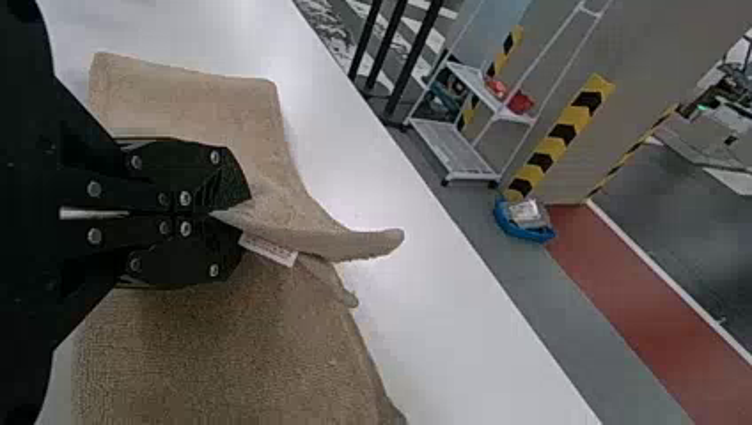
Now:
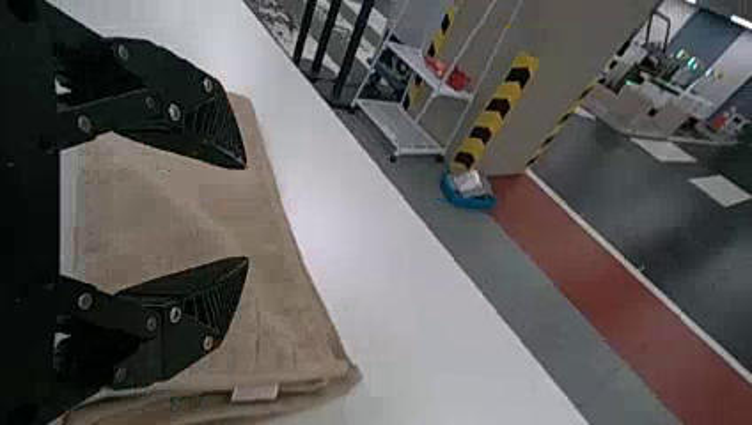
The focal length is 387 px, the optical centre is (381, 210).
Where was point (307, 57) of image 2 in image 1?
[362, 73]
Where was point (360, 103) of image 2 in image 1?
[413, 122]
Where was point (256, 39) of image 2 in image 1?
[320, 64]
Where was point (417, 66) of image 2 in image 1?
[476, 87]
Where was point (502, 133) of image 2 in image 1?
[564, 161]
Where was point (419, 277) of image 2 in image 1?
[516, 390]
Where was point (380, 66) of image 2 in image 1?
[435, 85]
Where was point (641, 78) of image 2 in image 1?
[717, 103]
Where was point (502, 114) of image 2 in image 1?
[567, 140]
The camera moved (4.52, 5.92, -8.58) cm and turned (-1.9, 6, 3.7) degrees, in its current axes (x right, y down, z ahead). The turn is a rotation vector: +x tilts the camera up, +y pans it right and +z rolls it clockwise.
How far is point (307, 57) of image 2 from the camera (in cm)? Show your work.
In image 1: (362, 73)
Lens distortion: small
Without the rotation = (362, 73) rotated by (1.9, -6, -3.7) degrees = (311, 60)
Shift in x = 311 − 307 = 4 px, too small to triangulate
Depth by eye ≈ 288.7 cm
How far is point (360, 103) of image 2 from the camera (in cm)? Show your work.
In image 1: (413, 122)
Lens distortion: small
Without the rotation = (413, 122) rotated by (1.9, -6, -3.7) degrees = (366, 108)
Shift in x = 366 − 360 = 6 px, too small to triangulate
Depth by eye ≈ 245.9 cm
